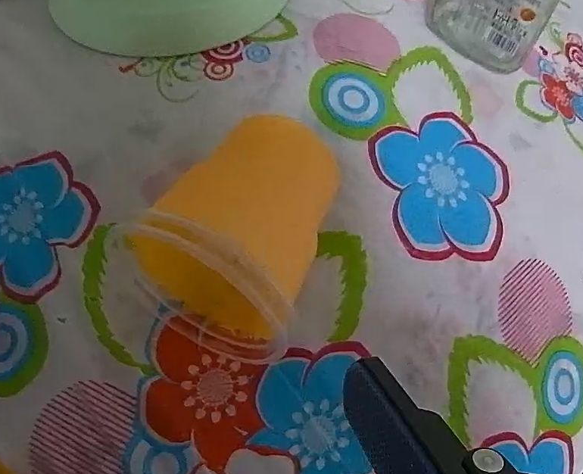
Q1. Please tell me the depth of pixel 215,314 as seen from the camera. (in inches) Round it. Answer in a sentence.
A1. Looking through the camera, pixel 215,314 is about 8 inches away.

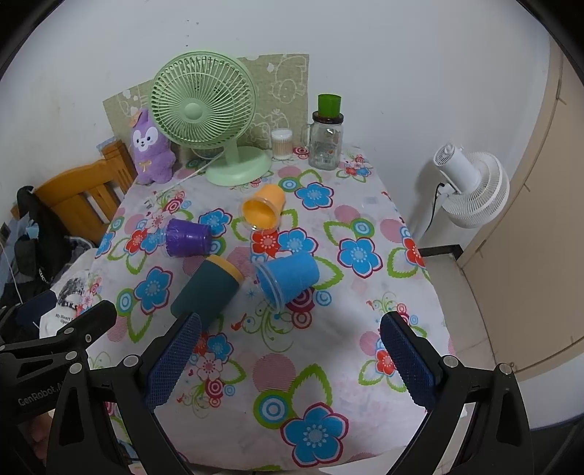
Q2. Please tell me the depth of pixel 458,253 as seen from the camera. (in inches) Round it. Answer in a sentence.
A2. Looking through the camera, pixel 458,253 is about 47 inches away.

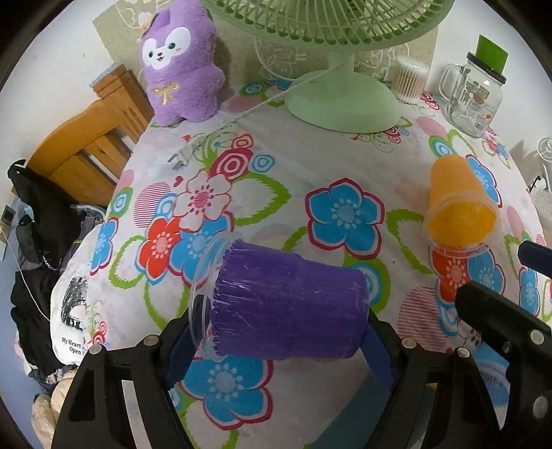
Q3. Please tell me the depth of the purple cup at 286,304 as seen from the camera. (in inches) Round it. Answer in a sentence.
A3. Looking through the camera, the purple cup at 286,304 is about 3 inches away.

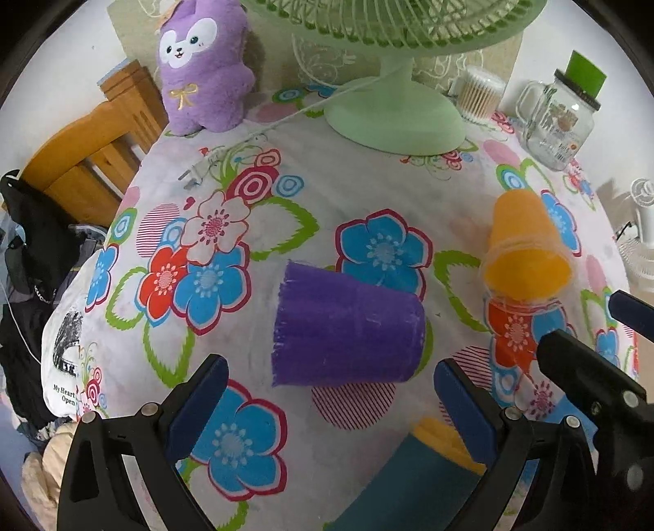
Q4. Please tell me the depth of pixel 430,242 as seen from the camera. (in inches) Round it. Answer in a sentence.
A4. Looking through the camera, pixel 430,242 is about 7 inches away.

